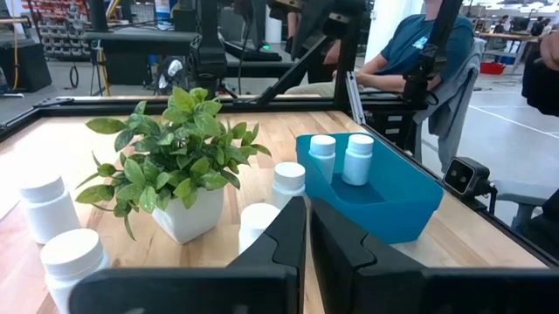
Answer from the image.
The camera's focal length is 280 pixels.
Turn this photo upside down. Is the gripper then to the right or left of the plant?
Left

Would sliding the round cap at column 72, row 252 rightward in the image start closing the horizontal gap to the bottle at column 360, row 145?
Yes

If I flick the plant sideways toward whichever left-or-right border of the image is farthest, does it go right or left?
Right

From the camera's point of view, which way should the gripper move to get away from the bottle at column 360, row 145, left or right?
Left

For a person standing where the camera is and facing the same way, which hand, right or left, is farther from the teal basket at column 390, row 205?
Left

